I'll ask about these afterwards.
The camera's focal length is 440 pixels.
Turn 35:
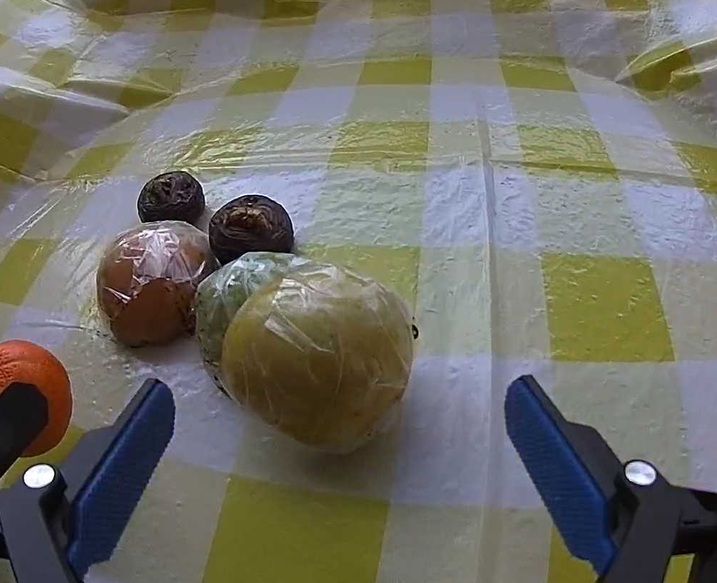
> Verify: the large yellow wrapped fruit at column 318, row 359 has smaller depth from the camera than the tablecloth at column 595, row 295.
Yep
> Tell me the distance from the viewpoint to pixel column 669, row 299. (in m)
Approximately 0.162 m
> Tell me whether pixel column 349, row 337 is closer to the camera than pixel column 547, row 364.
Yep
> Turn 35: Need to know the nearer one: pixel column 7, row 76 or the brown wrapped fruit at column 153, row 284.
The brown wrapped fruit at column 153, row 284
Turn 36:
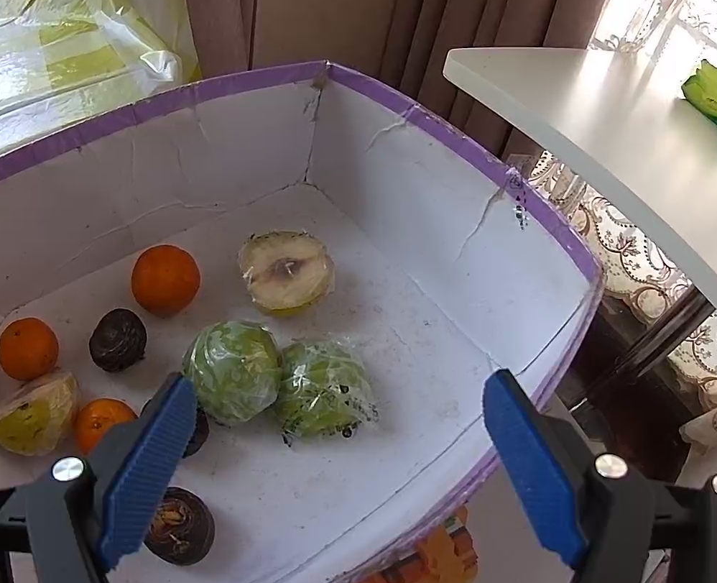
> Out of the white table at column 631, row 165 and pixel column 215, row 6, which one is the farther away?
Pixel column 215, row 6
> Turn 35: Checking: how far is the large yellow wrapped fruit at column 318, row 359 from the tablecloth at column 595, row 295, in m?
Approximately 0.123 m
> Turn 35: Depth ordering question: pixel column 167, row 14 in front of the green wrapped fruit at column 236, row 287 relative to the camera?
Nope
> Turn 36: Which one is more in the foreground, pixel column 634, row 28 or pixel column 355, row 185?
Pixel column 355, row 185
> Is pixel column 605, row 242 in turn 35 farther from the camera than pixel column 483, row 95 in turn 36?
Nope
